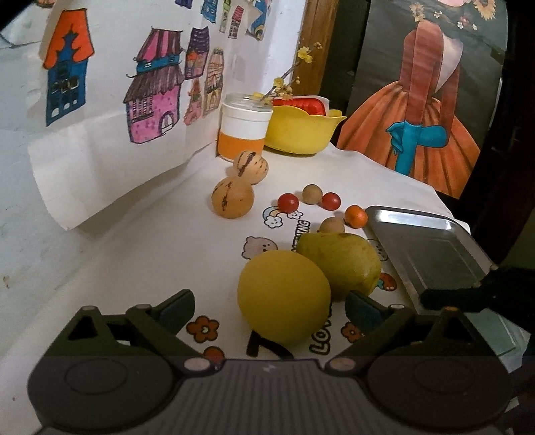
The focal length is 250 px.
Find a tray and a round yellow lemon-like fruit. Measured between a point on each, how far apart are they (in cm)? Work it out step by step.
Tray: pixel (431, 253), depth: about 28.1 cm
Round yellow lemon-like fruit: pixel (283, 290), depth: about 13.4 cm
Offset across the image: about 21.0 cm
Depth offset = 28.1 - 13.4 = 14.7 cm
Distance = sqrt(offset across the image^2 + depth offset^2) = sqrt(21.0^2 + 14.7^2) = 25.6 cm
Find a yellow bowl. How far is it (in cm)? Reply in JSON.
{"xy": [294, 132], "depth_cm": 42.5}
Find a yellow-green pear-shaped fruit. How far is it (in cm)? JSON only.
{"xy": [346, 259], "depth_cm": 17.0}
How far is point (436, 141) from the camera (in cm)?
72.9
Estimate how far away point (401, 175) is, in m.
0.555
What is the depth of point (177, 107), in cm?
22.8
